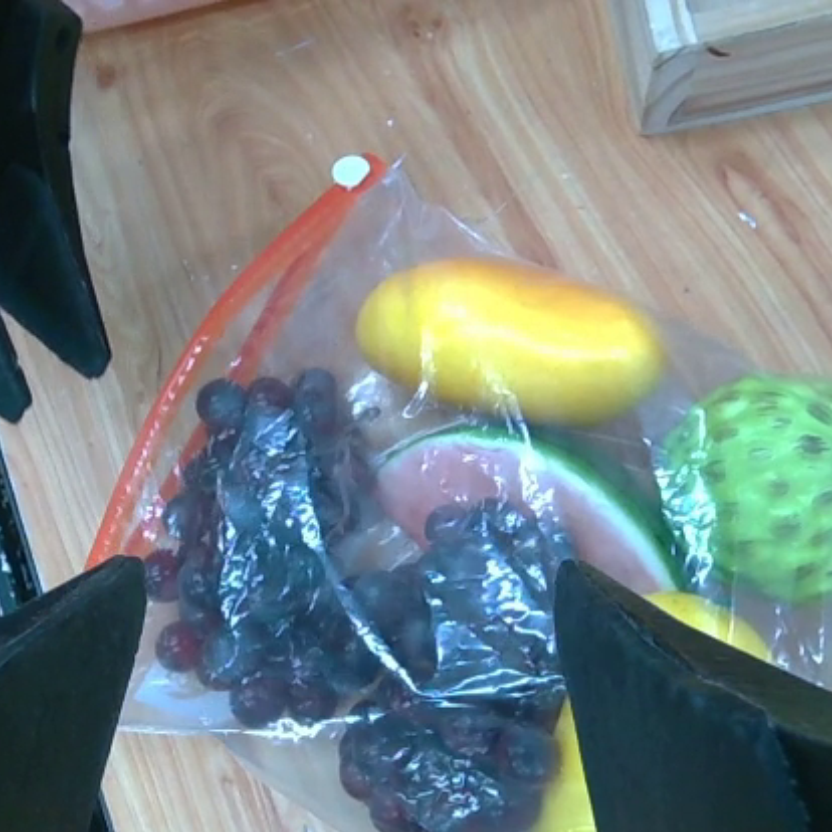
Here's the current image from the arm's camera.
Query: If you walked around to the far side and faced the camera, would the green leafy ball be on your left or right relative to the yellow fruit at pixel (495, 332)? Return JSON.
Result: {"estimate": "left"}
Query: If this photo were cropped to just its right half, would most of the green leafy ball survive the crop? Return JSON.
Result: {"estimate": "yes"}
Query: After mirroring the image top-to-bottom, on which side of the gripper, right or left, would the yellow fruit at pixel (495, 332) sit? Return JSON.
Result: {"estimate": "right"}
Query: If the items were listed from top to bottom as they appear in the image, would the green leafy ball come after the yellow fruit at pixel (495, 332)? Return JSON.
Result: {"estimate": "yes"}
